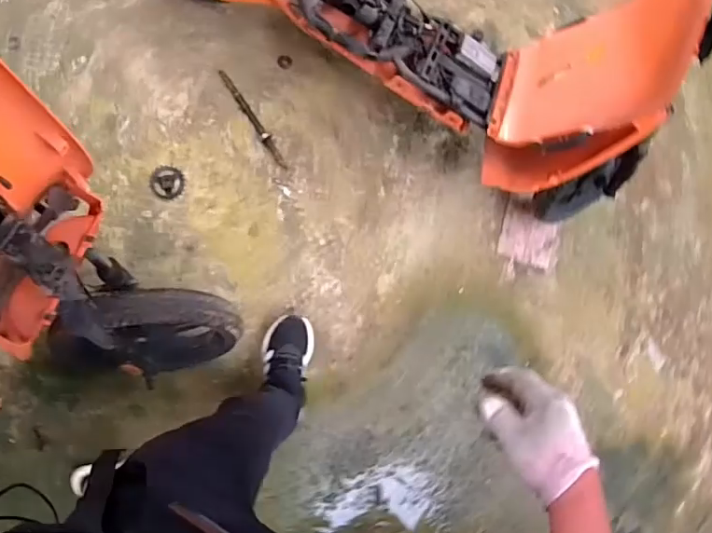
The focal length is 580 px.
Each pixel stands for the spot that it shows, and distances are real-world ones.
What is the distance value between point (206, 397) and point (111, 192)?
20.66 inches

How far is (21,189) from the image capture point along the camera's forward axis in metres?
0.628

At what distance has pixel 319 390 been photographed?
4.364ft

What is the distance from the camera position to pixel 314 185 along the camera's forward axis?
1.338 m

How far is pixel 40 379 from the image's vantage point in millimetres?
1160

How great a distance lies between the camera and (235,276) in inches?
50.71

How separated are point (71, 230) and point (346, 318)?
0.710 m

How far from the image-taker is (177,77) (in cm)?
127.6

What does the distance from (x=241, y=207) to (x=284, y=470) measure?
2.093ft

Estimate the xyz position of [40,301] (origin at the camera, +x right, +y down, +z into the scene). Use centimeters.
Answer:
(-42.7, 5.5, 69.9)

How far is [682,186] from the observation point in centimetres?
162.9

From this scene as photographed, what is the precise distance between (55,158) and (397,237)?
0.892m

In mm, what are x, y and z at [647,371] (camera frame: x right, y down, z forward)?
(891, 324, 1556)

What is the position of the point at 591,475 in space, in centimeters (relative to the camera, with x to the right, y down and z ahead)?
(19.9, 17.2, 42.3)

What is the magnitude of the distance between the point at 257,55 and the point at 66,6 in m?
0.512

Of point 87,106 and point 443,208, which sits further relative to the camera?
point 443,208

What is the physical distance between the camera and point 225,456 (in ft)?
2.284

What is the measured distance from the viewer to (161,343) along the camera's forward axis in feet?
3.564

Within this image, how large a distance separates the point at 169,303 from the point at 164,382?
1.358 feet
